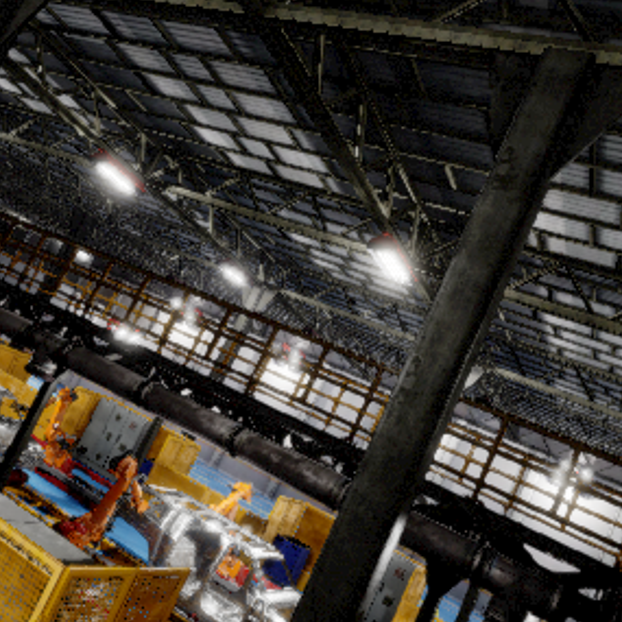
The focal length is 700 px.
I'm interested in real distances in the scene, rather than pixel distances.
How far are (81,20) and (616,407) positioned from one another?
779 inches

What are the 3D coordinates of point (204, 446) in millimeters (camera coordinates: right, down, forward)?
(-6330, 7845, 40429)

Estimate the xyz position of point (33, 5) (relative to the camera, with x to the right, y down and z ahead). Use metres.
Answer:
(-3.86, -4.24, 9.46)

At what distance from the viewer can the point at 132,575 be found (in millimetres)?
6359

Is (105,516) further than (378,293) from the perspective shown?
No

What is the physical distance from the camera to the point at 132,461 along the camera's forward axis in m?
11.4

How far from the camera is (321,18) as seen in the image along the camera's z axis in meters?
7.52

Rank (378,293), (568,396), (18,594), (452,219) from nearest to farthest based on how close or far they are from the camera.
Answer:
(18,594) < (452,219) < (568,396) < (378,293)

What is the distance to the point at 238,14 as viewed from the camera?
26.1 ft

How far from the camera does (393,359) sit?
34795 mm

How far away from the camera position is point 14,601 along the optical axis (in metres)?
5.73

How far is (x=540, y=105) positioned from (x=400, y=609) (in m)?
13.9

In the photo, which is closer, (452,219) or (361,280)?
(452,219)

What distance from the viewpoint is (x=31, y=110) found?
2038cm

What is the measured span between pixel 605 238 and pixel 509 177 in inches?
276

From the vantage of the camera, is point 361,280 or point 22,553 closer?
point 22,553

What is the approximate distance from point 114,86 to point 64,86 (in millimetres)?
2546

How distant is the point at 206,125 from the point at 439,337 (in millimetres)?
10964

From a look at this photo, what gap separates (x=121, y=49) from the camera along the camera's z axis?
13.4 m

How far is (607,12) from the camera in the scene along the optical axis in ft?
23.8

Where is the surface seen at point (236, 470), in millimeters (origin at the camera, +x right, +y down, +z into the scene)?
(-4284, 8944, 39226)

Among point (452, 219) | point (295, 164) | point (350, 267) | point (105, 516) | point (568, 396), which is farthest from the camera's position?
point (350, 267)

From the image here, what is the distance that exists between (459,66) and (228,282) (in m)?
26.0
